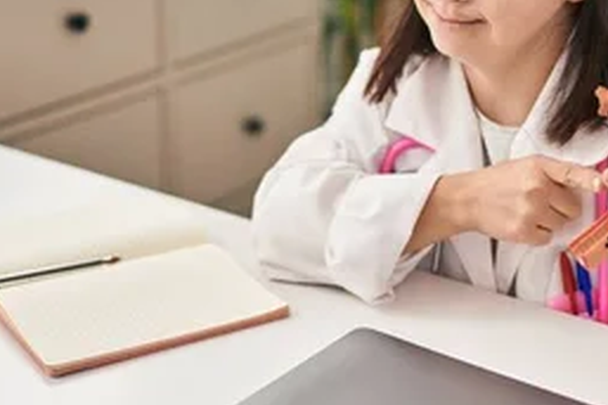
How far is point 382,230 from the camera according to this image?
111cm

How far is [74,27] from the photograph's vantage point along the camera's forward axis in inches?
77.0

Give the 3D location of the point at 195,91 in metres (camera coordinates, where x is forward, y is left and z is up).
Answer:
(2.24, 0.18, 0.19)

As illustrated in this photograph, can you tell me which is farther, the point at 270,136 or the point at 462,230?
the point at 270,136

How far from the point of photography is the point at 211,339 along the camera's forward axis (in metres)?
1.06

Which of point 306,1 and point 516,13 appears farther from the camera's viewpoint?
point 306,1

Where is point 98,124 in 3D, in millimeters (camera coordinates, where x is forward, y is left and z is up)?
(2045, 320, 121)

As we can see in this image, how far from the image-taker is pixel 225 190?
94.0 inches

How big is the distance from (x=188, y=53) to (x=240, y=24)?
0.46 ft

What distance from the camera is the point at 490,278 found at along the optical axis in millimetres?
1207

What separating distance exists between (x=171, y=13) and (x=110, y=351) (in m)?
1.19

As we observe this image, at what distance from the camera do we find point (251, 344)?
1.05m

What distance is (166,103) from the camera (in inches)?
85.7

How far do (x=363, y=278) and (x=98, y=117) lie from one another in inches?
40.0

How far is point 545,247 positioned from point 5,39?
97cm

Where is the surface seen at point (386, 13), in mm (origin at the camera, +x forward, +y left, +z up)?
(3015, -188, 431)

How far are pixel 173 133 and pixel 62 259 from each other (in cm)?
105

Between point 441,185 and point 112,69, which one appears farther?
point 112,69

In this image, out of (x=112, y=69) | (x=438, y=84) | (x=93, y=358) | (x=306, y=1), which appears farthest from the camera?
(x=306, y=1)

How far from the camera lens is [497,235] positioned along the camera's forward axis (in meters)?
1.08

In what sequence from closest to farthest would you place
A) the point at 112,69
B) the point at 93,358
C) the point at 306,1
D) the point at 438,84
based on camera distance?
the point at 93,358, the point at 438,84, the point at 112,69, the point at 306,1

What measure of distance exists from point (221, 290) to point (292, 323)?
0.08m

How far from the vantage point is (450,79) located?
1.20 m
